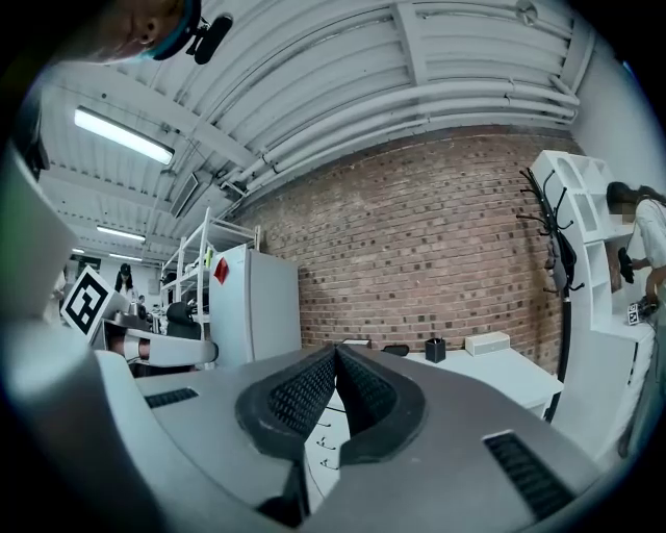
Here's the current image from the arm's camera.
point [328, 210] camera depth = 1393 mm.
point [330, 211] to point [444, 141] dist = 1254 mm.
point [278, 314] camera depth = 1066 mm.
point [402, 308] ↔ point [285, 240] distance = 1248 mm.
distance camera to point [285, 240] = 1561 mm.
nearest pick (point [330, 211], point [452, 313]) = Point [452, 313].
